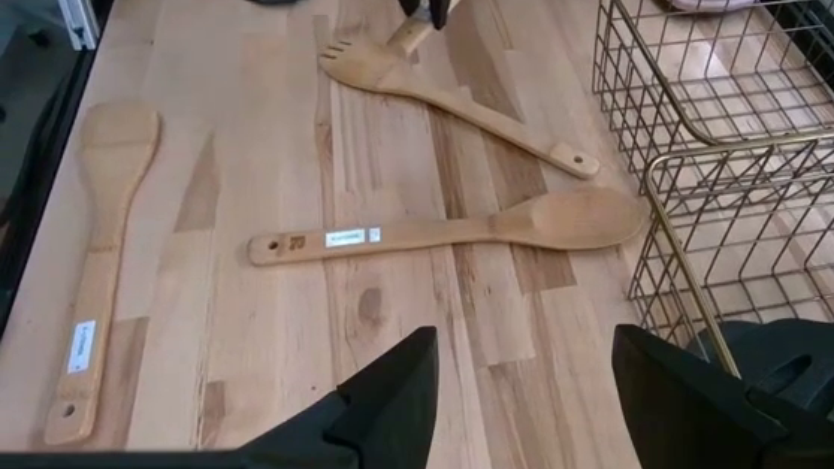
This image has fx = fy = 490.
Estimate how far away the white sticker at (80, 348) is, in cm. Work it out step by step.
Physical size ≈ 3.5 cm
Edge pixels: (76, 372), (86, 321)
Size in pixels = √((86 − 76)² + (372 − 321)²) = 52 px
Distance = focal length × physical size / size in pixels = 490 × 3.5 / 52 = 33.0 cm
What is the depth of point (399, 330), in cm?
34.0
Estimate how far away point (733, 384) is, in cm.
7.5
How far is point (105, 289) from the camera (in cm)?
34.6
